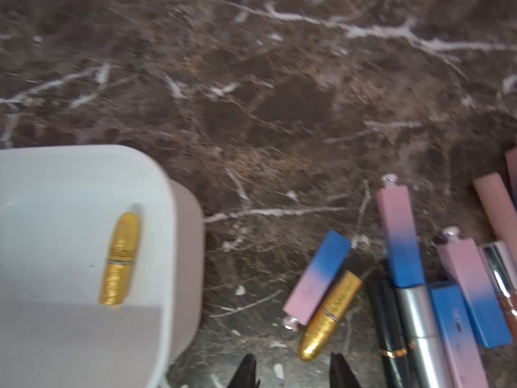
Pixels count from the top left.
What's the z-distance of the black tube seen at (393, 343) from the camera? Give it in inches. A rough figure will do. around 7 in
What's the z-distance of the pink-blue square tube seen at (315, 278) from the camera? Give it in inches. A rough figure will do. around 7 in
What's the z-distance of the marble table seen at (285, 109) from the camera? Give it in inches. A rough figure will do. around 9 in
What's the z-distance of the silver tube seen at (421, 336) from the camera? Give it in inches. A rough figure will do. around 7 in
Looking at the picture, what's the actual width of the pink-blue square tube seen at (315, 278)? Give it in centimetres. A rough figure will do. around 2 cm
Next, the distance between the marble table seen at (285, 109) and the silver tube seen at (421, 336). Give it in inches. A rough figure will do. around 8 in
